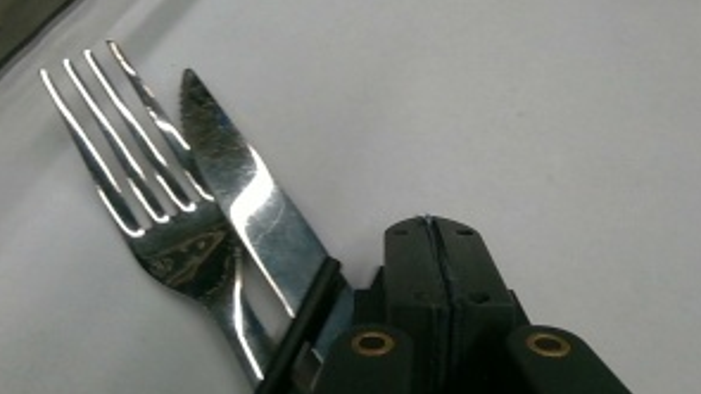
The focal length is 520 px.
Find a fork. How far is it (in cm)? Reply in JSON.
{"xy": [181, 238], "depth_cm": 11.9}
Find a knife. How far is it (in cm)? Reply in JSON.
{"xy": [276, 233], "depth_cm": 11.9}
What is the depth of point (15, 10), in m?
0.14
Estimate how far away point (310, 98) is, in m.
0.14
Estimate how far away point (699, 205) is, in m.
0.14
